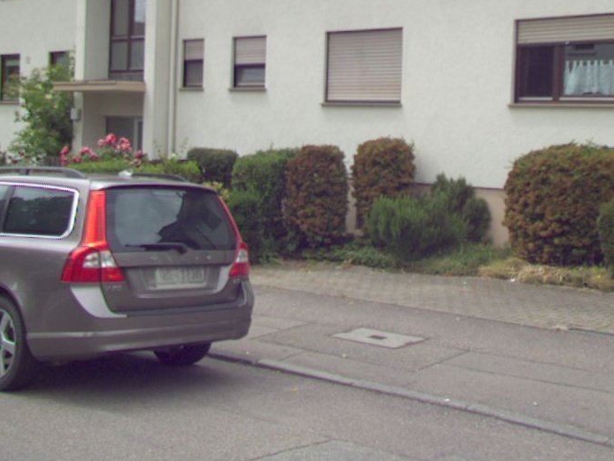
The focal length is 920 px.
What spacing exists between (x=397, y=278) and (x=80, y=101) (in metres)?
10.0

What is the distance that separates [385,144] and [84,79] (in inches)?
340

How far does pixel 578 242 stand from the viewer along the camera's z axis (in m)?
11.8

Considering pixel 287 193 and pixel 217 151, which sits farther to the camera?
pixel 217 151

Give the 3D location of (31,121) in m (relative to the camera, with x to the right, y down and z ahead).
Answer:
(-6.29, -2.42, 20.75)

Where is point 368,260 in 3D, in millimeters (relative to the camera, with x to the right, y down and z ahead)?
(904, 405, 13506)

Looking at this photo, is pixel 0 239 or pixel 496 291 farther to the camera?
pixel 496 291

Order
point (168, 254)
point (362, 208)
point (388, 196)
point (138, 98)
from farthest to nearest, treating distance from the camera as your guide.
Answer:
point (138, 98), point (362, 208), point (388, 196), point (168, 254)

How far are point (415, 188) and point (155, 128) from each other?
251 inches

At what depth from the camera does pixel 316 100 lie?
629 inches

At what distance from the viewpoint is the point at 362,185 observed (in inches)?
552

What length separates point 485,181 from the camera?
13834mm

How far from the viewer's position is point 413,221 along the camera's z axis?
12.8 metres

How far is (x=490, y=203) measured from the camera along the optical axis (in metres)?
13.9

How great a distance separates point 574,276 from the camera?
11560mm

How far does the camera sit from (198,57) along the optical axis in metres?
18.1

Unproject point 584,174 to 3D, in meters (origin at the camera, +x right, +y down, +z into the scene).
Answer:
(3.54, -0.71, 11.69)

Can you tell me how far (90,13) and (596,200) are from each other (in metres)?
12.6

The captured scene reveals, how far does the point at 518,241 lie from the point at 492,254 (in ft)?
1.61

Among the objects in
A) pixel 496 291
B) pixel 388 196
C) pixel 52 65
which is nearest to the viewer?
pixel 496 291

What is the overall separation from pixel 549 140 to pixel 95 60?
11058 mm

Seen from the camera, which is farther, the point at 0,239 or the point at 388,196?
the point at 388,196

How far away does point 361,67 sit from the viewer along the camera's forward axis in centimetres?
1538
